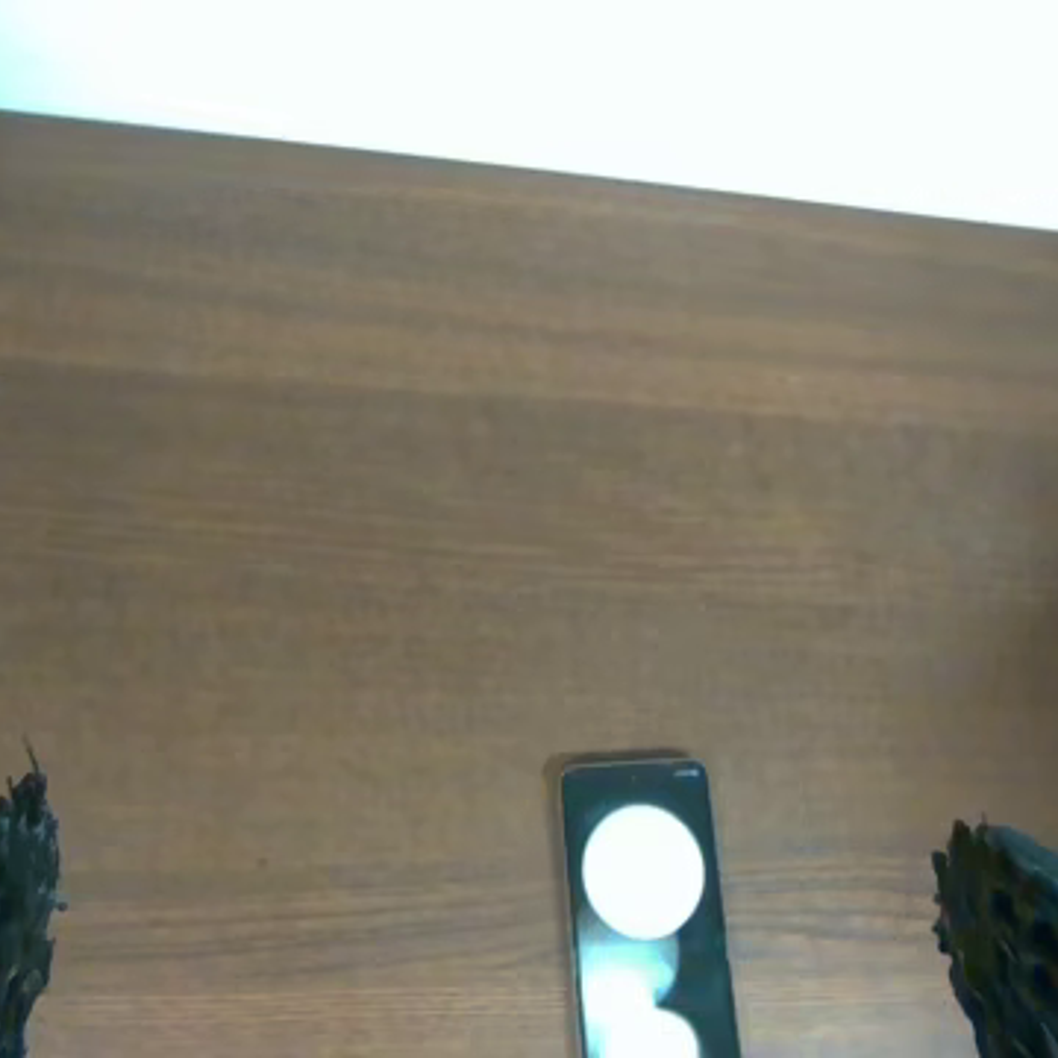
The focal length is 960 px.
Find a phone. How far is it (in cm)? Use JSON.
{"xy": [645, 900], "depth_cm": 42.6}
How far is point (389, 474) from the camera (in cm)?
47.7
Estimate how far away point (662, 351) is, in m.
0.53
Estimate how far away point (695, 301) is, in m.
0.55
